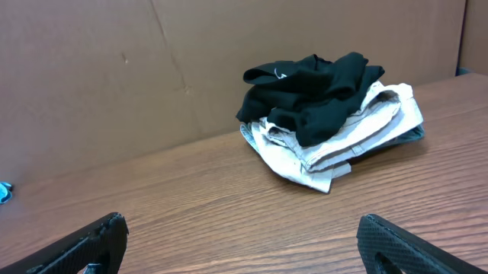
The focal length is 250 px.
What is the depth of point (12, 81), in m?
0.552
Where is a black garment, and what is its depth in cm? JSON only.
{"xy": [316, 95], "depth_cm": 39.1}
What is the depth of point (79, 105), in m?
0.589
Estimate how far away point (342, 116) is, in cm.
34.9
